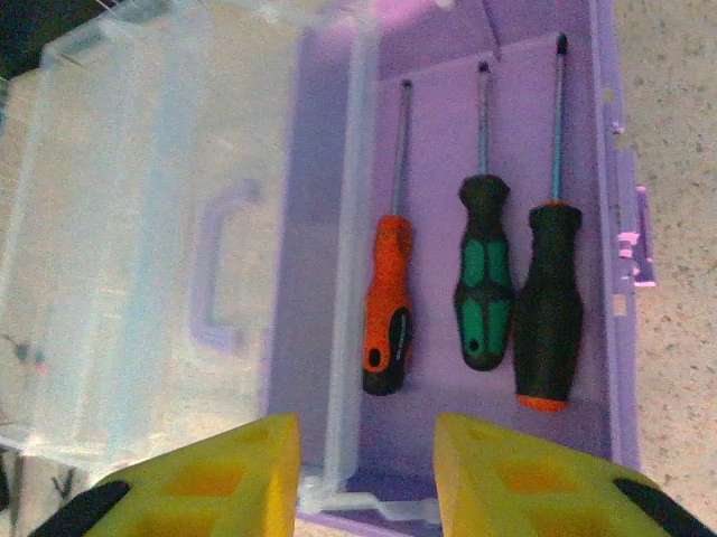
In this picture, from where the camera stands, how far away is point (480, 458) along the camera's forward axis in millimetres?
70

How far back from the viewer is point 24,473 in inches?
16.50

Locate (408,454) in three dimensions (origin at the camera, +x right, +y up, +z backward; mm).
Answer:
(27, -101, -243)

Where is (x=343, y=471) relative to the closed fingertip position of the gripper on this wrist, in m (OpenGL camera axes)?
(-0.008, -0.041, -0.072)

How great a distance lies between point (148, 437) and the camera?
188mm

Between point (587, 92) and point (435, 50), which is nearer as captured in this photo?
point (587, 92)

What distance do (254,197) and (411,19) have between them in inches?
6.60

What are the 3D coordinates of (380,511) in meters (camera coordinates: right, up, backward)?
(0.008, -0.094, -0.171)

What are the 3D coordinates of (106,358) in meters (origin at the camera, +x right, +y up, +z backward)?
(-0.131, -0.044, -0.224)

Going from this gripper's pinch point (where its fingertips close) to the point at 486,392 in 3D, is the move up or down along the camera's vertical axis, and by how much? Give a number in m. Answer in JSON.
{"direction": "down", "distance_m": 0.028}

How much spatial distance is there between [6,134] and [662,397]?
0.780 meters

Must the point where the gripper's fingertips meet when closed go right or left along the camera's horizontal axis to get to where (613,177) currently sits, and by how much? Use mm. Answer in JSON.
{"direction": "right", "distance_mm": 90}

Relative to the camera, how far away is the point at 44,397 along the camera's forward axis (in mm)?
204

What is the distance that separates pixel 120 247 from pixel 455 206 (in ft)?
0.617

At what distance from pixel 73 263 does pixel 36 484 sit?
31.4 cm

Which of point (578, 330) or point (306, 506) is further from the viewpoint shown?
point (578, 330)

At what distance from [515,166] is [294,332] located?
0.498ft

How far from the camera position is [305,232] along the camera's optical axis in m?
0.231

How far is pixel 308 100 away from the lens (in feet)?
0.791

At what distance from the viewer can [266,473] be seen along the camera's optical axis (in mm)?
66

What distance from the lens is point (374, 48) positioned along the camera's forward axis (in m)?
0.210

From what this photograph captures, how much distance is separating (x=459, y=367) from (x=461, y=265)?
56 mm

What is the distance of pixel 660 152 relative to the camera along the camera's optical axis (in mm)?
214

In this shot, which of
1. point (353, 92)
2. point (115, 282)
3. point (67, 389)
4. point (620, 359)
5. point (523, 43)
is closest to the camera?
point (620, 359)

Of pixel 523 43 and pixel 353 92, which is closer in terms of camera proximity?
pixel 353 92

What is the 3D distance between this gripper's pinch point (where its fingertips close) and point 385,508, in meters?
0.097

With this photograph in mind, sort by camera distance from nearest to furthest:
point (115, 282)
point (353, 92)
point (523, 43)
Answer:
point (353, 92) < point (115, 282) < point (523, 43)
